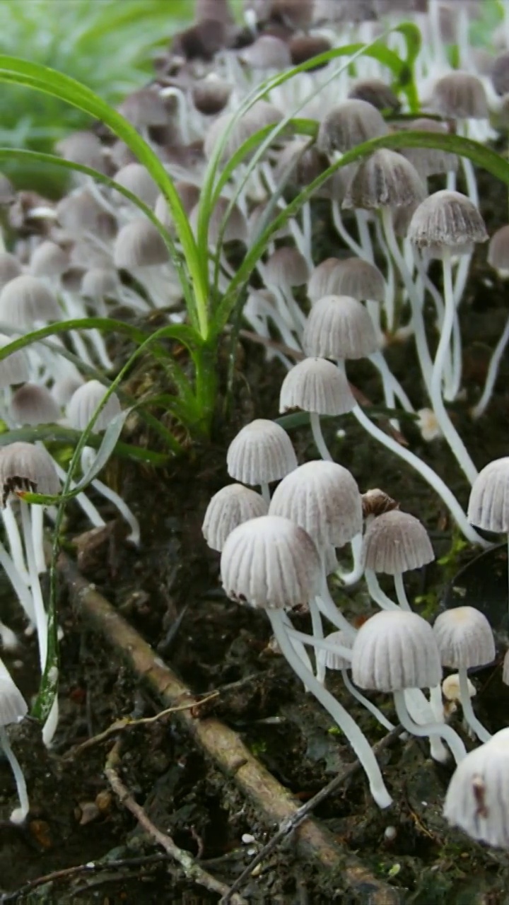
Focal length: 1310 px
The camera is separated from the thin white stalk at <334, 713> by 6in.
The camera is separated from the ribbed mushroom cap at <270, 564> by 5in.
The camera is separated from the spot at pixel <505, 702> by 6in.
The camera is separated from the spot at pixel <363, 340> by 7in.
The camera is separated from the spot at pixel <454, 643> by 6in.
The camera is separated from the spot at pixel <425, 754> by 6in.
